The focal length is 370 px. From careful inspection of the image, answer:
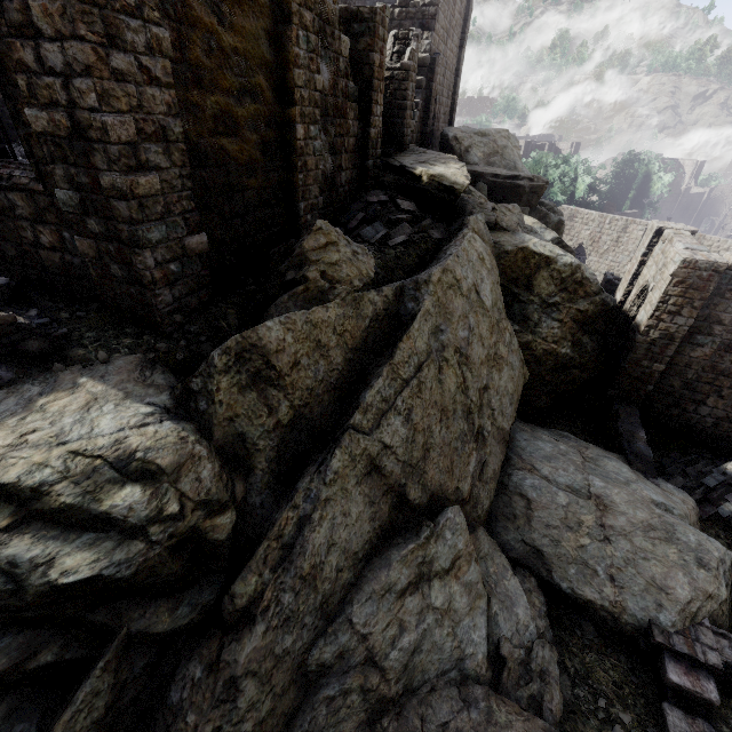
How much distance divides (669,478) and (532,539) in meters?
7.57

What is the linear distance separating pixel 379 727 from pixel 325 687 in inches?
43.0

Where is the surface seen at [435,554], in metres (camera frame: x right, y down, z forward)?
(1.33, 3.60, 7.01)

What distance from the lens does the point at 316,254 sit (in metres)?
7.09

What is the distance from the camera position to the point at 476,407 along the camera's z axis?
9820mm

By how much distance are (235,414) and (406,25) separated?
22814mm

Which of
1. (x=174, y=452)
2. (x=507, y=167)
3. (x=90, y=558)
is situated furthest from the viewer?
(x=507, y=167)

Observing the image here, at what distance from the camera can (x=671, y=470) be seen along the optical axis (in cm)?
1362

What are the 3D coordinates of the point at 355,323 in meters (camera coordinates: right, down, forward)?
(-0.23, -0.90, 7.66)

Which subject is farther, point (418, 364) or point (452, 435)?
point (452, 435)

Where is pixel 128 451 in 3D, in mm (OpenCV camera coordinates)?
(-2857, 1026, 4406)

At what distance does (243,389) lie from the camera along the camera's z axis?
18.3 feet

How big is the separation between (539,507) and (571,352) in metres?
7.00

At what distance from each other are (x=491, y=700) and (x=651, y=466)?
32.6ft

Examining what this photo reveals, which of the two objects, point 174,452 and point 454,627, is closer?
point 174,452

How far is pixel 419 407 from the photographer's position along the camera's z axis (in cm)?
771

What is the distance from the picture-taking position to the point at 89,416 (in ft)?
15.4

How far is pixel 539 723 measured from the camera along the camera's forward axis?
618 cm

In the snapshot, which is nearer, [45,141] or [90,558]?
[90,558]

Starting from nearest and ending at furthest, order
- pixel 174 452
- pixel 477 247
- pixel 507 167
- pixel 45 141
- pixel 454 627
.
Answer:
1. pixel 174 452
2. pixel 45 141
3. pixel 454 627
4. pixel 477 247
5. pixel 507 167

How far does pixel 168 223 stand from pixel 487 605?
9.36 meters

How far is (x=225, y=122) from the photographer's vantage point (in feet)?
22.0

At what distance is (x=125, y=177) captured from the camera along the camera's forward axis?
16.1 feet
